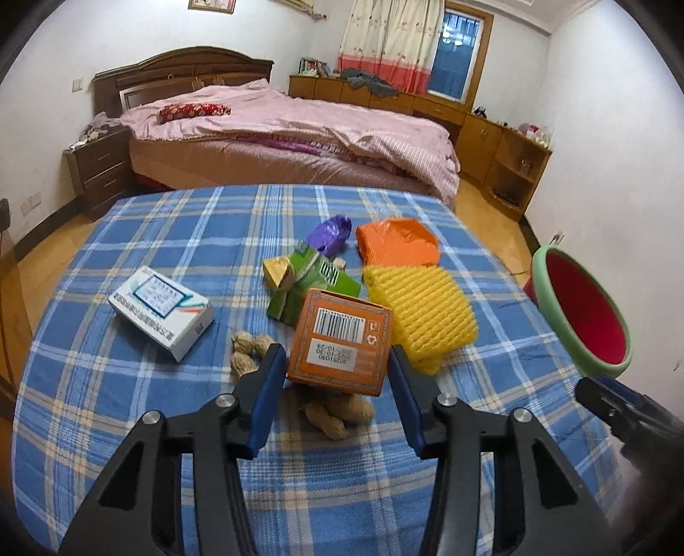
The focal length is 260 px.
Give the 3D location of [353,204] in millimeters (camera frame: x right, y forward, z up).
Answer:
(20, 362, 111)

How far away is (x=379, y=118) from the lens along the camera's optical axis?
1522 mm

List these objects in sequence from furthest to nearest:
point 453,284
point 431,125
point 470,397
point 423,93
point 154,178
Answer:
point 423,93 > point 431,125 > point 154,178 > point 453,284 > point 470,397

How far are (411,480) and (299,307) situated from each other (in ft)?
0.457

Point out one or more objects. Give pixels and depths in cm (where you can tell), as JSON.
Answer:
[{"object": "blue plaid table", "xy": [172, 230], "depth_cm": 26.2}, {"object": "yellow foam net", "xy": [421, 314]}, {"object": "bin", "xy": [585, 307]}, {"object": "orange bag", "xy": [396, 241], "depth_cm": 26.8}, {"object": "white box", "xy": [160, 311], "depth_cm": 15.8}, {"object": "barcode", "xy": [339, 324], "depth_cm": 11.7}]

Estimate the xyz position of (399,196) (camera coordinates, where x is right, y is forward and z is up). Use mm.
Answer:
(102, 415, 144)

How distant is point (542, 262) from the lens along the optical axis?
0.285 metres

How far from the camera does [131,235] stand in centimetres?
24.4

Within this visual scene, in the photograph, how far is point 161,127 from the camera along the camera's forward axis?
41.18 inches

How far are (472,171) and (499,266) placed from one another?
281.1 centimetres

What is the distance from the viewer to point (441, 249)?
312 mm

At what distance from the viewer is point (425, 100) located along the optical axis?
236.3 cm

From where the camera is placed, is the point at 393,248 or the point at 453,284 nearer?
the point at 453,284

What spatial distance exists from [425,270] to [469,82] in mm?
3609

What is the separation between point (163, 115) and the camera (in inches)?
41.62

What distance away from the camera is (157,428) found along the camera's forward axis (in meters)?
0.055

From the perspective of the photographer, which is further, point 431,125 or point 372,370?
point 431,125

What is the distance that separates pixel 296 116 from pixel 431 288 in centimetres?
139.3
